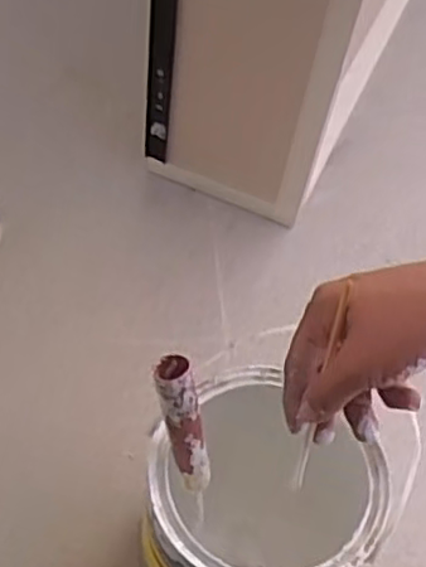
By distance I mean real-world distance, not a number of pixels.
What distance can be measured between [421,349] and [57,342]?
0.456 meters

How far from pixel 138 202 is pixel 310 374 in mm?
481

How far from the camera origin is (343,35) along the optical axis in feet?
2.522

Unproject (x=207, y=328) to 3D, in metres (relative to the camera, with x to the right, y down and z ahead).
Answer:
(-0.006, 0.048, 0.852)

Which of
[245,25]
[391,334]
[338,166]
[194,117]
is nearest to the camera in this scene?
[391,334]

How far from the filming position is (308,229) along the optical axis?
0.934 meters

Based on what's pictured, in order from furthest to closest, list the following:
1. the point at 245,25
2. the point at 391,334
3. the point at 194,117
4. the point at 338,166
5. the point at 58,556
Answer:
the point at 338,166
the point at 194,117
the point at 245,25
the point at 58,556
the point at 391,334

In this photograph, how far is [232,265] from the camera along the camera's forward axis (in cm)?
89.8

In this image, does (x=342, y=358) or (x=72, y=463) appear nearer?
(x=342, y=358)

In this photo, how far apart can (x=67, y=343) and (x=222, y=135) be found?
272 mm

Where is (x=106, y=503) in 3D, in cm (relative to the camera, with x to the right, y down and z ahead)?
(-9.9, 20.5, 72.8)

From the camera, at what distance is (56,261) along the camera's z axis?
2.841ft

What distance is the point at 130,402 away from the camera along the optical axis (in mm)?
782

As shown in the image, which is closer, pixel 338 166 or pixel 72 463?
pixel 72 463

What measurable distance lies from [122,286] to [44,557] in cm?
30.0

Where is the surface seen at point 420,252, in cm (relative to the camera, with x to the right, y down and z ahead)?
(23.3, -3.2, 94.6)

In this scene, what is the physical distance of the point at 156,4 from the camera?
765 millimetres

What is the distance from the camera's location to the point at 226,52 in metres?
0.801

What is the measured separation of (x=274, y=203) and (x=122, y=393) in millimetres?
280

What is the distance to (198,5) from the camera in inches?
30.12

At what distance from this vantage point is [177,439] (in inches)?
20.90

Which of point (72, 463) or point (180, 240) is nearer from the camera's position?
point (72, 463)

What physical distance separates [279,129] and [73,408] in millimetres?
354
